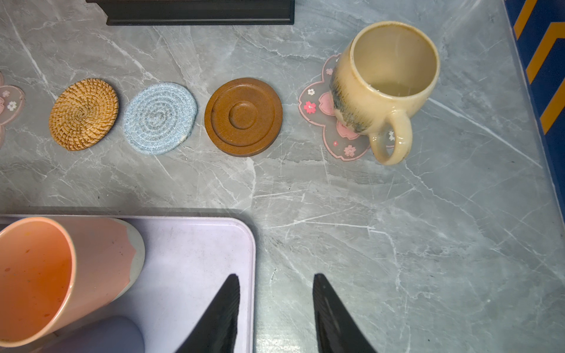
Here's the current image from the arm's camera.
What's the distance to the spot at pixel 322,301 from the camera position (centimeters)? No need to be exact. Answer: About 8 cm from the camera.
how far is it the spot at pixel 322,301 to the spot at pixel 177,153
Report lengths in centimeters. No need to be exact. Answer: Approximately 26 cm.
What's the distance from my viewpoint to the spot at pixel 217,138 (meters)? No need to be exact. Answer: 0.27 m from the camera.
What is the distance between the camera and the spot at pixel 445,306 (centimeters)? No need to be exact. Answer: Around 22 cm.
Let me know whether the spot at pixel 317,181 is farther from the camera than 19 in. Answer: Nope
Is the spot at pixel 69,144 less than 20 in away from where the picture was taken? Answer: Yep
